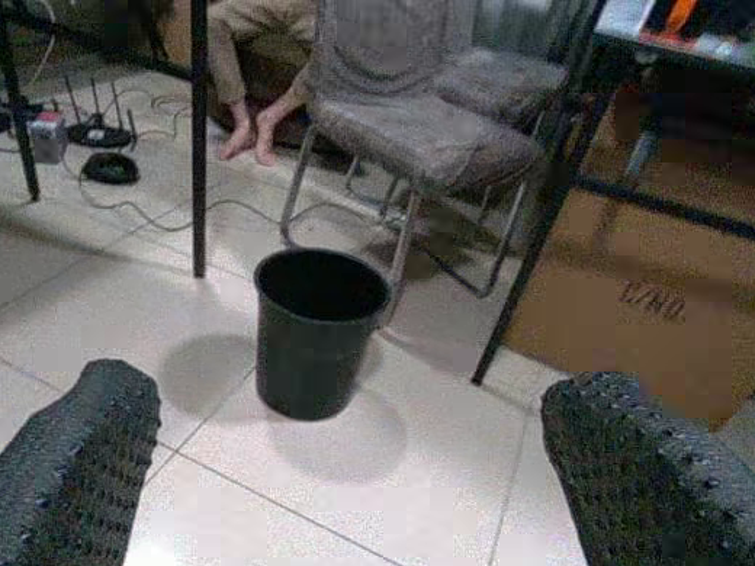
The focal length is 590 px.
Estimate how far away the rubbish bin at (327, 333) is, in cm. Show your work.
Actual size ≈ 19.9 cm
Edge pixels: (259, 335), (370, 332)
Size in the image = √((370 − 259)² + (335 − 332)²) = 111 px
Depth = focal length × actual size / size in the image = 590 × 19.9 / 111 = 105.8 cm
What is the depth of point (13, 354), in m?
1.151
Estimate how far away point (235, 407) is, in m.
1.121
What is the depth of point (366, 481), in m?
1.017
